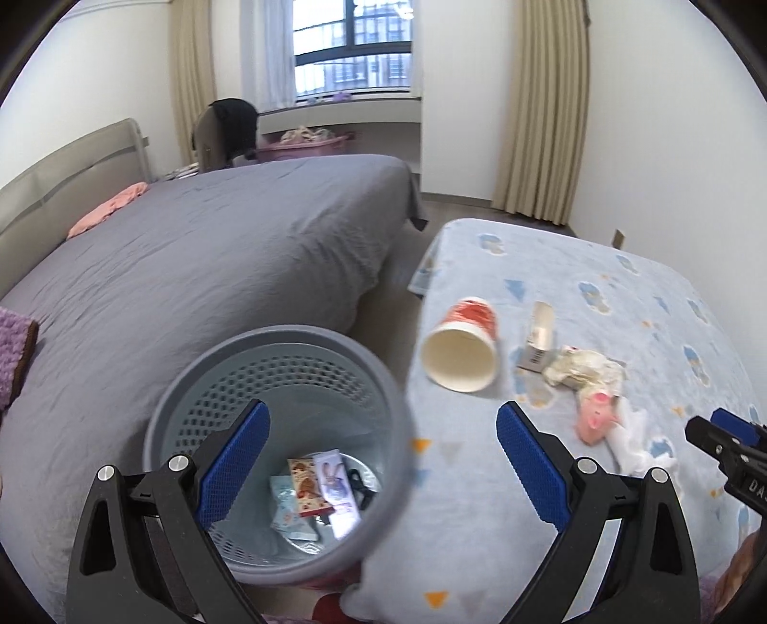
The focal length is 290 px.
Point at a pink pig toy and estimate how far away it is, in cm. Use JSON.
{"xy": [597, 417], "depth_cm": 19.9}
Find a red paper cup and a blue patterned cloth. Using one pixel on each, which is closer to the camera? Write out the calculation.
Red paper cup: pixel (462, 343), depth ≈ 24.6 cm
Blue patterned cloth: pixel (623, 288), depth ≈ 41.3 cm
Depths: 24.6 < 41.3
Closer to the camera: red paper cup
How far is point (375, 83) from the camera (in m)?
2.091
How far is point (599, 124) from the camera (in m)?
1.009
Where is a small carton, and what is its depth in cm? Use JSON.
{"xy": [539, 336], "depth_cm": 27.7}
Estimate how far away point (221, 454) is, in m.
0.072
